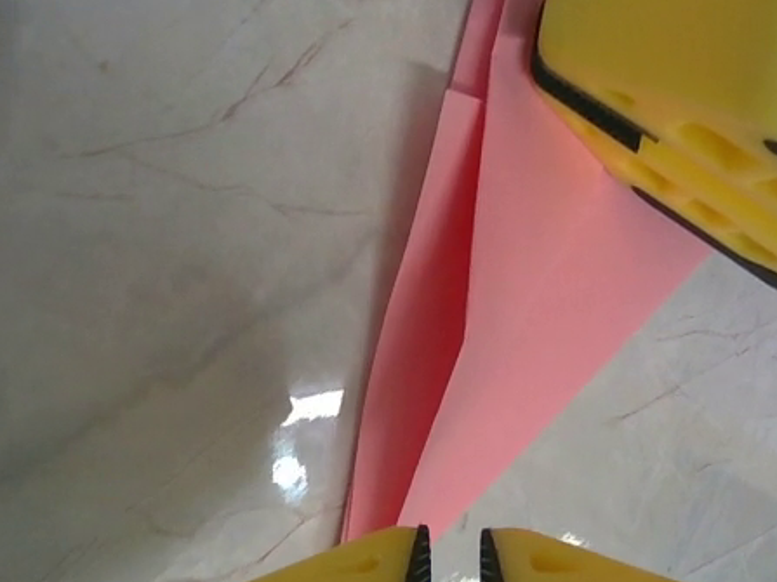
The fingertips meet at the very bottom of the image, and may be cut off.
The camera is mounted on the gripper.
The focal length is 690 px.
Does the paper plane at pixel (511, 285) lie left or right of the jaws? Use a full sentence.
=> Relative to the gripper, the paper plane at pixel (511, 285) is on the right.
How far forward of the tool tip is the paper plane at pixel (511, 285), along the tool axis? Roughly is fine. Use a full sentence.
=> To be level with the paper plane at pixel (511, 285), the gripper must still advance 2 in.
